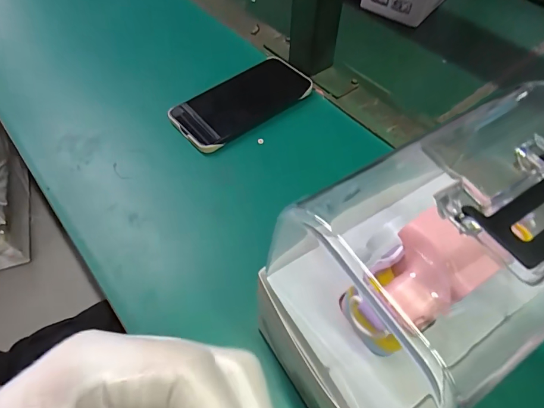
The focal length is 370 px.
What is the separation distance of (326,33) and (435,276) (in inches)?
13.36

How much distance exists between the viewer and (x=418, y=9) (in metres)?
0.519

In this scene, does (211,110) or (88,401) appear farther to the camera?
(211,110)

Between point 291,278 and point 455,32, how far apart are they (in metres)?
0.608

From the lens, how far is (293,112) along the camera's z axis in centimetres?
41.7

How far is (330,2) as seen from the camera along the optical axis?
383 millimetres

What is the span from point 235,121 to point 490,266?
314 mm

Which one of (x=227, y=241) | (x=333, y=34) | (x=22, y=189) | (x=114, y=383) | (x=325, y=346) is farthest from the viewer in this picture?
(x=22, y=189)

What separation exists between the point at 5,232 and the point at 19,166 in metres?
0.251

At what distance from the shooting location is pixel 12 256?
1.097m

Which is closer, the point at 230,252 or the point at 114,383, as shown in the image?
the point at 114,383

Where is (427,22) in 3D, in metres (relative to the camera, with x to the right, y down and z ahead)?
(0.238, -0.278, 0.565)

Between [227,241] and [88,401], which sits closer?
[88,401]

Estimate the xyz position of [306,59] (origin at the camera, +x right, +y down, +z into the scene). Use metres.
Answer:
(0.042, -0.173, 0.440)

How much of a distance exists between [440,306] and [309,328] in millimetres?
62

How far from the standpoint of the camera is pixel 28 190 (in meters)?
1.215

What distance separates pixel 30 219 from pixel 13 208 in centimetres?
6.4

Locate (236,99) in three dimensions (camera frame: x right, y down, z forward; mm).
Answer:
(-41, -121, 425)

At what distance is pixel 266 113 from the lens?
419mm

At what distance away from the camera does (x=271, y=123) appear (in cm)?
40.8

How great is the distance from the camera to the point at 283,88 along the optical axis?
435mm

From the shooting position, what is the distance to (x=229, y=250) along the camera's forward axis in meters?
0.474

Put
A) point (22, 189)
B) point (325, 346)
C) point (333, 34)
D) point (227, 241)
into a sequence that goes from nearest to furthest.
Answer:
point (325, 346), point (333, 34), point (227, 241), point (22, 189)
